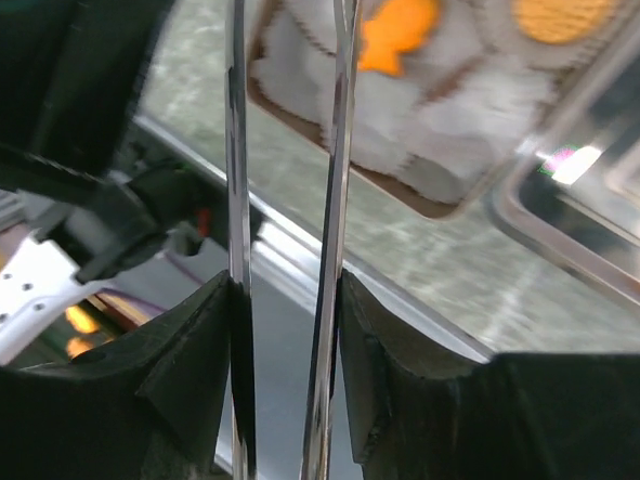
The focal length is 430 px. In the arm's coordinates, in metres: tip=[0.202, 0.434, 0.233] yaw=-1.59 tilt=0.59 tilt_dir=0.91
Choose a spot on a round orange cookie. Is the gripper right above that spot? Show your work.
Round orange cookie: at (561, 5)
Going straight down, the gripper lands at: (426, 129)
Error right in the image ≈ 0.062 m
Error up in the image ≈ 0.076 m
Image right, in the arm's axes = (cos(yaw), sin(yaw)) = (cos(-1.59), sin(-1.59)) = (-0.019, -1.000)
Image up, in the arm's axes = (-sin(yaw), cos(yaw)) = (1.000, -0.019)
Move = error right × image right + error up × image up = 0.062 × (-0.019, -1.000) + 0.076 × (1.000, -0.019) = (0.075, -0.063) m
Target = tip + move = (0.202, 0.434) + (0.075, -0.063) = (0.277, 0.371) m
Distance to move = √(0.075² + (-0.063)²) = 0.098 m
Lined up (within 0.02 m)? 0.098 ≥ 0.02, so no
